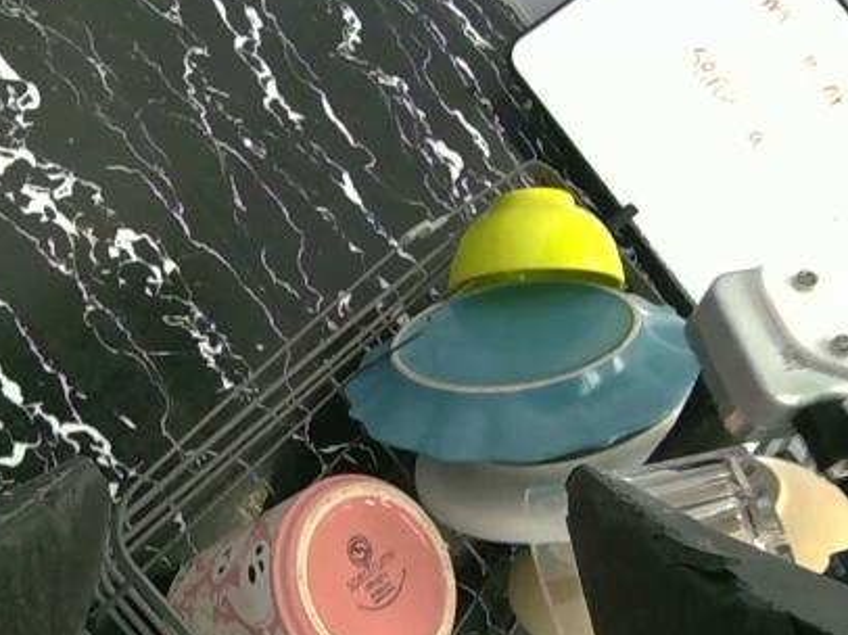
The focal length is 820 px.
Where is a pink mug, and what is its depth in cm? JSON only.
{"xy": [322, 602], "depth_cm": 30.1}
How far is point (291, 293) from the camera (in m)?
0.541
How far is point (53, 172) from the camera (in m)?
0.483
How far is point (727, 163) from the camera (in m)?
0.765
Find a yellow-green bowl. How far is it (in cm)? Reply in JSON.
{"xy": [537, 234], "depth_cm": 49.4}
